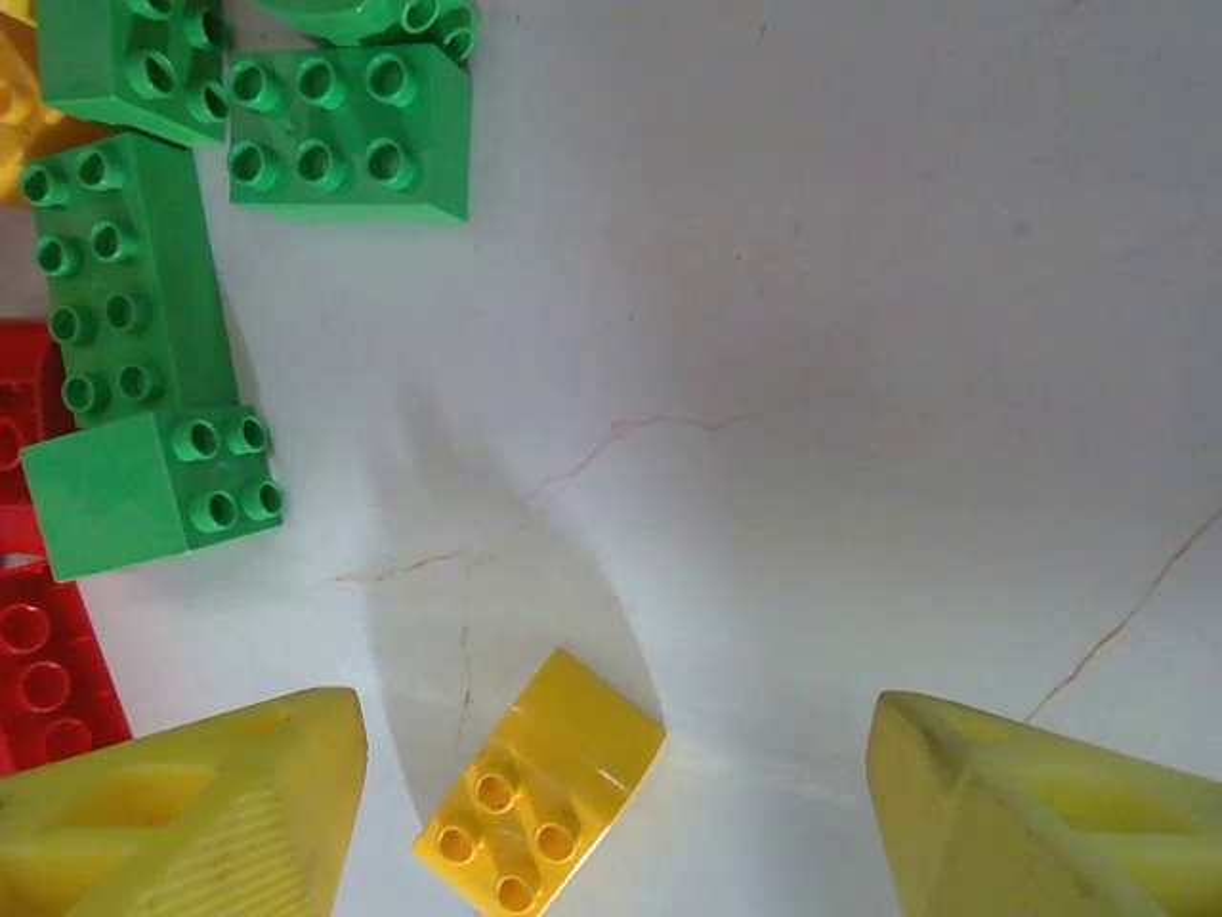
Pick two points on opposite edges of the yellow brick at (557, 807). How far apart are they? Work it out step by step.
Physical size ~ 3.1 cm
Edge pixels: (480, 750), (600, 839)
Size in pixels = sqrt((600 - 480)**2 + (839 - 750)**2) = 149 px
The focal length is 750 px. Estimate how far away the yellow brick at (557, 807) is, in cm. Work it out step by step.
Distance = focal length * physical size / size in pixels = 750 * 3.1 / 149 = 15.6 cm
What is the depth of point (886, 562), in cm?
15.5
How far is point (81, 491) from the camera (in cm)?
16.3
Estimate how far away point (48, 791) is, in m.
0.066
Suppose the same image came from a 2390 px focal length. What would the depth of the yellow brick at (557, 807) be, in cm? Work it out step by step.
Distance = focal length * physical size / size in pixels = 2390 * 3.1 / 149 = 49.7 cm
